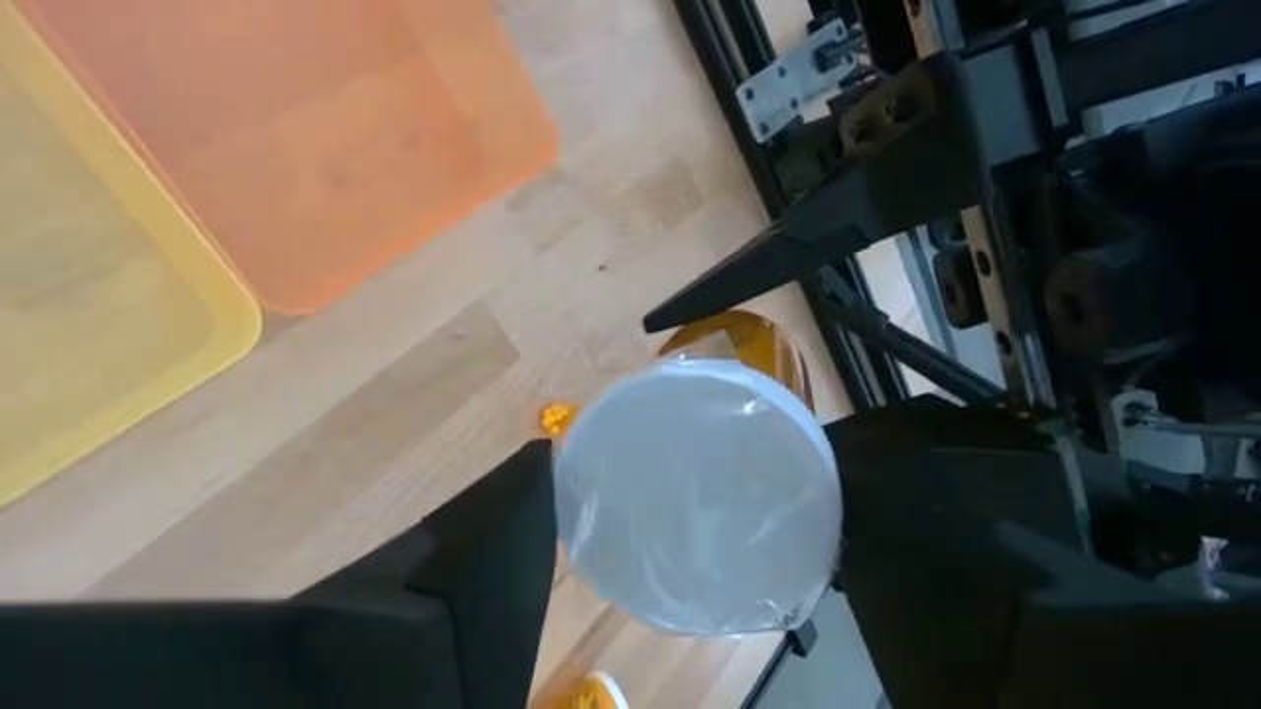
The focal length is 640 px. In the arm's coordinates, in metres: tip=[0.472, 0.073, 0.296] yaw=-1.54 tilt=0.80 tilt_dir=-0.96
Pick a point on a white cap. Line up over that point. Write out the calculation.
White cap: pixel (698, 483)
Going straight down, the gripper lands at: (694, 471)
Gap right in the image ≈ -0.011 m
Gap up in the image ≈ 0.000 m
Image right, in the arm's axes = (cos(yaw), sin(yaw)) = (cos(-1.54), sin(-1.54)) = (0.031, -1.000)
Image up, in the arm's axes = (-sin(yaw), cos(yaw)) = (1.000, 0.031)
Move = gap right * image right + gap up * image up = -0.011 * (0.031, -1.000) + 0.000 * (1.000, 0.031) = (0.000, 0.011) m
Goal = tip + move = (0.472, 0.073) + (0.000, 0.011) = (0.472, 0.084) m
Distance to move = sqrt(0.000^2 + 0.011^2) = 0.011 m
Lined up before moving (within 0.02 m)? 0.011 < 0.02, so yes
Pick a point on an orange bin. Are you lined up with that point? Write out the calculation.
Orange bin: pixel (330, 119)
Going straight down, the gripper lands at: (694, 471)
Gap right in the image ≈ 0.014 m (measured parallel to the ground, though from here the point appears left of the landing spot)
Gap up in the image ≈ 0.166 m
Image right, in the arm's axes = (cos(yaw), sin(yaw)) = (cos(-1.54), sin(-1.54)) = (0.031, -1.000)
Image up, in the arm's axes = (-sin(yaw), cos(yaw)) = (1.000, 0.031)
Move = gap right * image right + gap up * image up = 0.014 * (0.031, -1.000) + 0.166 * (1.000, 0.031) = (0.166, -0.009) m
Goal = tip + move = (0.472, 0.073) + (0.166, -0.009) = (0.638, 0.064) m
Distance to move = sqrt(0.166^2 + (-0.009)^2) = 0.166 m
Lined up (within 0.02 m)? 0.166 >= 0.02, so no
